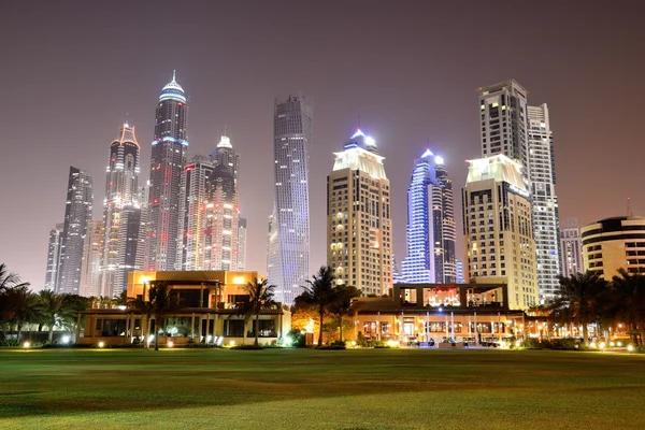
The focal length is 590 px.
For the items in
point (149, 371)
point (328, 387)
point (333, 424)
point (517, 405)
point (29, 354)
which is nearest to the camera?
point (333, 424)

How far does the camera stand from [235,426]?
1237cm

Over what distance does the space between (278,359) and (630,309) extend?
171 feet

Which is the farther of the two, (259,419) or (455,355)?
(455,355)

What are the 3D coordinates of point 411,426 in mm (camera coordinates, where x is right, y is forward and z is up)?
(1844, 12281, -4391)

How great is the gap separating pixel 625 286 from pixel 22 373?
72904 millimetres

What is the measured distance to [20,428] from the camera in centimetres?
1208

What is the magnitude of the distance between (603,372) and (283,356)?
2770 cm

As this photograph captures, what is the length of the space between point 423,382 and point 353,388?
3.79 meters

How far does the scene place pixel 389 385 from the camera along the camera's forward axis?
21.0 m

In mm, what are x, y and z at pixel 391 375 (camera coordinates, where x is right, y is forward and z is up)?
(3018, 25719, -6996)

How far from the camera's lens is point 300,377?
2494 cm

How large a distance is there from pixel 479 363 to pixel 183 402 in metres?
25.0

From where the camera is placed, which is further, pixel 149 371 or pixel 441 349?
pixel 441 349

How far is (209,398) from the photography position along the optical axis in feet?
56.2

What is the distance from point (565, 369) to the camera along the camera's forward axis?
31.7 m

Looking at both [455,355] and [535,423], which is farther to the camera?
[455,355]

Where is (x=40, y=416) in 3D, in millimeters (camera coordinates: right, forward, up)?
(-6452, 13508, -4609)

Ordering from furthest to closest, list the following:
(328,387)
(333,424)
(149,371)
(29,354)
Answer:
(29,354) > (149,371) > (328,387) > (333,424)

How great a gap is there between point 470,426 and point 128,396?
10.3m

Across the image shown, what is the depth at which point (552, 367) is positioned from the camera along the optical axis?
110 ft

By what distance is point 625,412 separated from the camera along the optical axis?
47.0 ft

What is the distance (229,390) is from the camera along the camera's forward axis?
19234 millimetres
